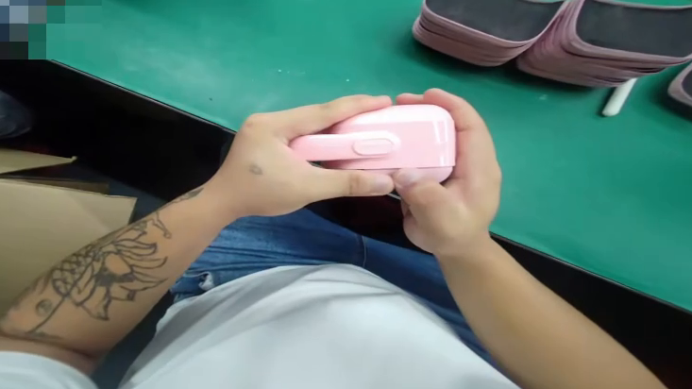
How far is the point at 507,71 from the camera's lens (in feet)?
1.08

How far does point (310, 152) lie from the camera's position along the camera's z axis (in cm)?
19.0

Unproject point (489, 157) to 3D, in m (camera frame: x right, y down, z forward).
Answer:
(0.090, -0.033, 0.217)

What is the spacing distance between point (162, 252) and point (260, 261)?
19.5cm

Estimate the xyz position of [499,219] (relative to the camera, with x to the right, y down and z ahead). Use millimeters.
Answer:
(142, 29, 333)

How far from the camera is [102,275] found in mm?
201

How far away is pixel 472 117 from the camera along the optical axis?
212mm

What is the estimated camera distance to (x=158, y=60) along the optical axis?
26.6cm

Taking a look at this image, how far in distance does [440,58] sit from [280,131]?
0.24 meters

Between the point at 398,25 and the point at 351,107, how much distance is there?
8.03 inches

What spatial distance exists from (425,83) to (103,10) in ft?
1.23

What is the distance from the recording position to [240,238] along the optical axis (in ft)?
1.29

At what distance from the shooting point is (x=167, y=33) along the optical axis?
0.877 feet

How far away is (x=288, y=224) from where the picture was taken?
1.366 feet

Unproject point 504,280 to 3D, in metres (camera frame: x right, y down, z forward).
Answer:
(0.110, 0.080, 0.259)

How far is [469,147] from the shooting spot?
0.707ft

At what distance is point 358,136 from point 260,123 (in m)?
0.06
